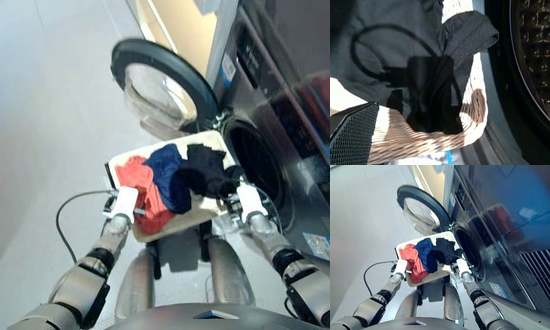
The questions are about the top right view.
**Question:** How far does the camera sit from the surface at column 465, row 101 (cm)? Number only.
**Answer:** 24.4

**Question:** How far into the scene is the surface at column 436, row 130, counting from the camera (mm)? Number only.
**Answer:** 241

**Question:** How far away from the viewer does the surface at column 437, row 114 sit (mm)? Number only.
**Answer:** 236

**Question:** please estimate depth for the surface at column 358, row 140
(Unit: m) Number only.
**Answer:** 0.086

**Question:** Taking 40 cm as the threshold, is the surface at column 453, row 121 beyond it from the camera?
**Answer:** no

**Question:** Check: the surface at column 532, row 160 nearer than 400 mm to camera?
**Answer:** yes

